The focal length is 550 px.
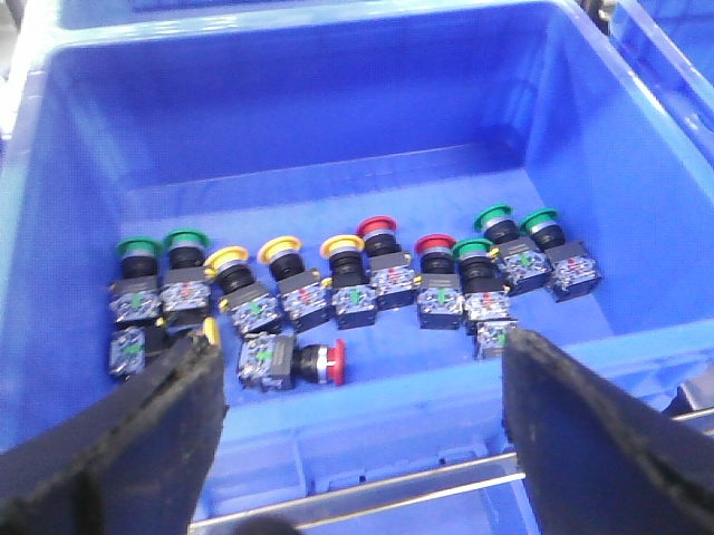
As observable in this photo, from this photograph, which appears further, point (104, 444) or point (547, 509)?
point (547, 509)

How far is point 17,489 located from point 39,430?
0.275m

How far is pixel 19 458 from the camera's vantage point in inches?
2.66

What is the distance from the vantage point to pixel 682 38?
519 millimetres

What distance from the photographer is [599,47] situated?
41.9 centimetres

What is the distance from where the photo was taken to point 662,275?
15.20 inches

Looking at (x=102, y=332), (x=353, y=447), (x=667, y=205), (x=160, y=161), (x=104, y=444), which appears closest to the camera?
(x=104, y=444)

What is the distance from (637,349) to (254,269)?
314 mm

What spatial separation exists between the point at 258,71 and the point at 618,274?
0.335 meters

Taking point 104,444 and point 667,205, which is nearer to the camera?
point 104,444

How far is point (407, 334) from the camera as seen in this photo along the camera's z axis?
0.452m

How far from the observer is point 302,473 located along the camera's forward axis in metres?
0.338

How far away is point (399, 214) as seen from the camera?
1.727ft

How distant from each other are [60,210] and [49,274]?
0.056m

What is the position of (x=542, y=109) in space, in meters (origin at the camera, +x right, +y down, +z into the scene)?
(0.171, -0.123, 0.508)

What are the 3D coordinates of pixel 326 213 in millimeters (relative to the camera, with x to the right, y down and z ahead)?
(-30, -28, 526)

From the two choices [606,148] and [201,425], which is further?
[606,148]

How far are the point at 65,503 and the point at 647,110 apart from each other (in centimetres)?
40.8

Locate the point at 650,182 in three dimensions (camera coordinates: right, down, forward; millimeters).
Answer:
(203, -42, 381)

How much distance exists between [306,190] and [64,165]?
0.217 m

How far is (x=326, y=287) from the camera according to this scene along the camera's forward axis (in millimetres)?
454

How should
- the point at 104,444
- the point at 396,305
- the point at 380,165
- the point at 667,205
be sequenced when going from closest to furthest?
the point at 104,444 < the point at 667,205 < the point at 396,305 < the point at 380,165

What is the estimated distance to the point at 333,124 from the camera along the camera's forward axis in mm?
520
